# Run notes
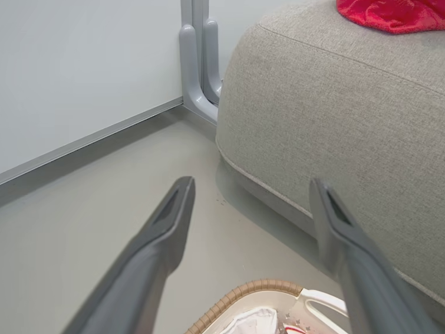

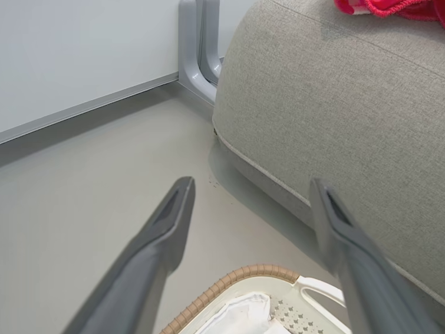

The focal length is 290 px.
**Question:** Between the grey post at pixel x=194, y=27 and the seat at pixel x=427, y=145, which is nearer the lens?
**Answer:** the seat

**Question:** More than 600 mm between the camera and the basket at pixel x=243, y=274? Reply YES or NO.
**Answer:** NO

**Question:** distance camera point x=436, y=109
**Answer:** around 265 mm

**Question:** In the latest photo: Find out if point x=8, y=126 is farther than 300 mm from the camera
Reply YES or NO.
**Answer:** YES

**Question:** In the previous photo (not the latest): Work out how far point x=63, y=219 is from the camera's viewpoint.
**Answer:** around 474 mm

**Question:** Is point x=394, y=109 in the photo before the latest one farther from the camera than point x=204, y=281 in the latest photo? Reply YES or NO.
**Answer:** NO

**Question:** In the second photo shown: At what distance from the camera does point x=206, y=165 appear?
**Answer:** around 553 mm

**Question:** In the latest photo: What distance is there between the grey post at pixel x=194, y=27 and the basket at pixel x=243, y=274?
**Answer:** around 502 mm

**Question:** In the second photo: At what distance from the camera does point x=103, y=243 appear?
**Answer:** around 414 mm

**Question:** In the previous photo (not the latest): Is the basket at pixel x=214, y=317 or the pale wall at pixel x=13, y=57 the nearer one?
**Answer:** the basket

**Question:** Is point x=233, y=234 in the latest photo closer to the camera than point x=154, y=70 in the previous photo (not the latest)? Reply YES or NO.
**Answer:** YES

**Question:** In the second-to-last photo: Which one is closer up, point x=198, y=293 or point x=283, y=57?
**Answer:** point x=283, y=57

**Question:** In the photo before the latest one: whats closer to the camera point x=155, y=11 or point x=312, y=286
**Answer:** point x=312, y=286

